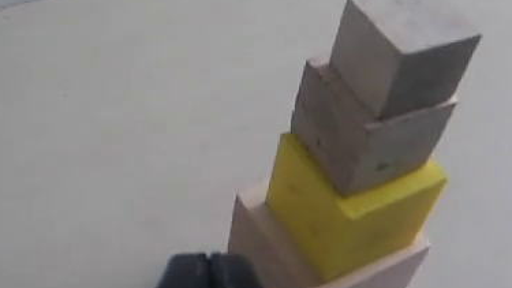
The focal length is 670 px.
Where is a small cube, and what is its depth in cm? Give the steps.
Position in the image: (363, 152)
Edges: (292, 114), (429, 155)
Apparent size = sqrt((429 - 292)^2 + (155 - 114)^2) = 143 px
Physical size ≈ 6.8 cm
Depth = focal length * physical size / apparent size = 670 * 6.8 / 143 = 31.9 cm
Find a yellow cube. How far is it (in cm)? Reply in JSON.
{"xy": [342, 234], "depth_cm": 32.1}
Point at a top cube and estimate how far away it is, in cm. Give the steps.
Position in the image: (403, 49)
Edges: (353, 90), (447, 3)
Apparent size = sqrt((447 - 353)^2 + (90 - 3)^2) = 128 px
Physical size ≈ 5.2 cm
Depth = focal length * physical size / apparent size = 670 * 5.2 / 128 = 27.2 cm
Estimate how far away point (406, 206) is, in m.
0.33
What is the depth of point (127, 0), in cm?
64.4
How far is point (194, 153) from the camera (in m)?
0.52
